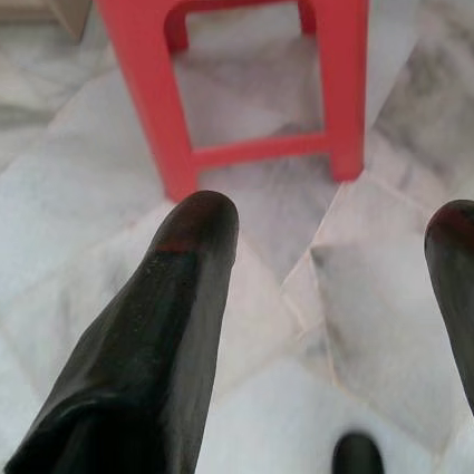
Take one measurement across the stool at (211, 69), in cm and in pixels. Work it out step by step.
True size ≈ 28.4 cm
Endpoints: (122, 69), (365, 69)
Size in pixels = 365 - 122 = 243 px
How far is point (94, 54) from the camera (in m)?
0.903
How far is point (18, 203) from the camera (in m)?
0.789
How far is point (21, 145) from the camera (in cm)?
83.3
